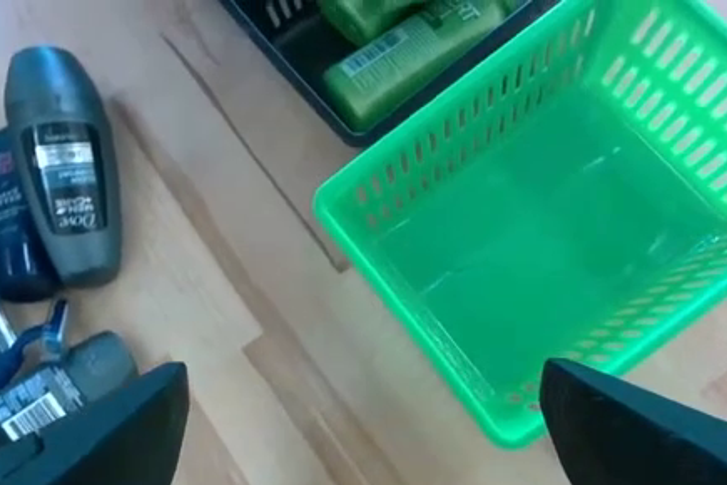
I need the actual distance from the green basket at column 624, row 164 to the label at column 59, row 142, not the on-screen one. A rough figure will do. In the real scene, the green basket at column 624, row 164 and the label at column 59, row 142 are separated by 10 inches, point to point.
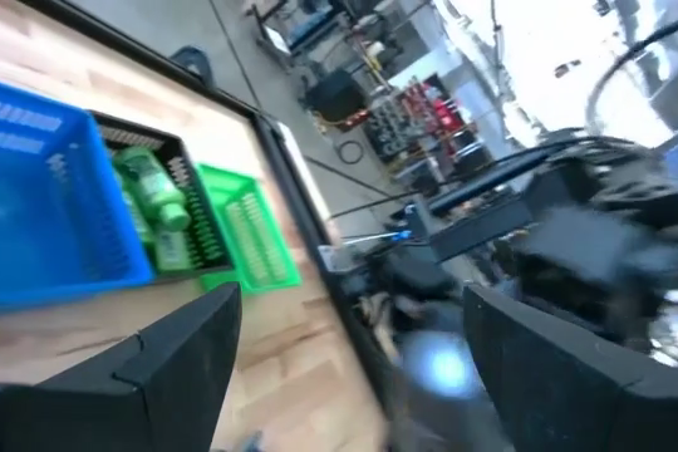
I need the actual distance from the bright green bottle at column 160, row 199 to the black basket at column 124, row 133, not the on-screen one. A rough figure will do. In the real scene, the bright green bottle at column 160, row 199 and the black basket at column 124, row 133 are separated by 3 inches, point to point.
